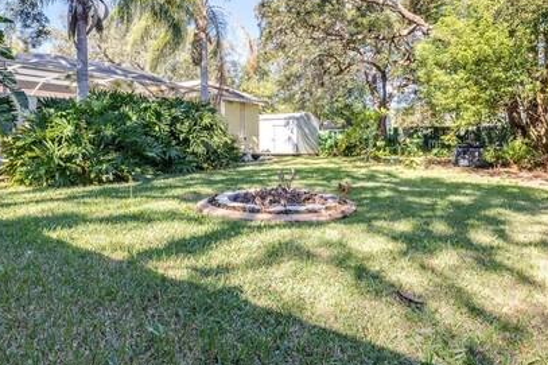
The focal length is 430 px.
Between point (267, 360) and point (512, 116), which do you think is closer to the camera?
point (267, 360)

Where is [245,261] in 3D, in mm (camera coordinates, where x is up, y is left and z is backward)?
(-625, 227, -3418)

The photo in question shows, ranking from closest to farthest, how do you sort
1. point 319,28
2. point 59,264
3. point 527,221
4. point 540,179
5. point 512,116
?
point 59,264
point 527,221
point 540,179
point 512,116
point 319,28

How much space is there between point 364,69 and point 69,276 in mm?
17915

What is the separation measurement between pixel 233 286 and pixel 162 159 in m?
7.60

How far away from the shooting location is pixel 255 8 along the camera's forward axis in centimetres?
1584

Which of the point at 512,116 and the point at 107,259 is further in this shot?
the point at 512,116

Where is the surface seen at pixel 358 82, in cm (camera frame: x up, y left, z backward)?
(516, -436, -2196)

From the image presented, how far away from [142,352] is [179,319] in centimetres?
36

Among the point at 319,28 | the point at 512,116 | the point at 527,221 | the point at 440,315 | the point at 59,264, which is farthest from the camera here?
the point at 319,28

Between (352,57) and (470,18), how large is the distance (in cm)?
781

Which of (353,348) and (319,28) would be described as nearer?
(353,348)

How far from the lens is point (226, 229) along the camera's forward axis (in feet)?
14.6

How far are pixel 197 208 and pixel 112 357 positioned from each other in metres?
3.55

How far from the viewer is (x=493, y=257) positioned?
3651 millimetres

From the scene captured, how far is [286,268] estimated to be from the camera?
328cm

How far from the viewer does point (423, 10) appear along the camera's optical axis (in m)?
14.7

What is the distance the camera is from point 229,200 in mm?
5650

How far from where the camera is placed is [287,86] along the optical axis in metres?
20.0

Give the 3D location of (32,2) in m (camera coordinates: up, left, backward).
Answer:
(4.29, 5.73, -9.80)

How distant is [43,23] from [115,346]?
34.8ft

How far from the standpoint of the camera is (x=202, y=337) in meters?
2.21

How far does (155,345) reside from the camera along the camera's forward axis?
2.11m
